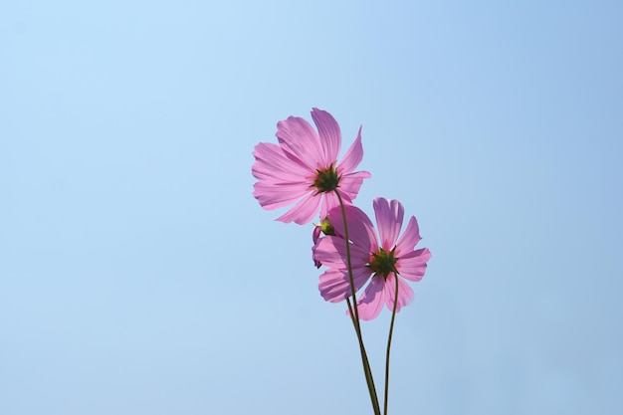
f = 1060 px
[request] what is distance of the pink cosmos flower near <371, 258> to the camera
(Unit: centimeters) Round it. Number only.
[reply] 63
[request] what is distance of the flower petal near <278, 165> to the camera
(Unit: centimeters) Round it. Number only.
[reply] 64
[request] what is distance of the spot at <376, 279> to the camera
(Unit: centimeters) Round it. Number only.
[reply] 63
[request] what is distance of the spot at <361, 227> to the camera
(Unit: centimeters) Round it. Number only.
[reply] 61
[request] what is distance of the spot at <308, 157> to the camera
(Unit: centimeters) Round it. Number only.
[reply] 64
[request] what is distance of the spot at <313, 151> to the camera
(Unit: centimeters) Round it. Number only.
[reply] 64
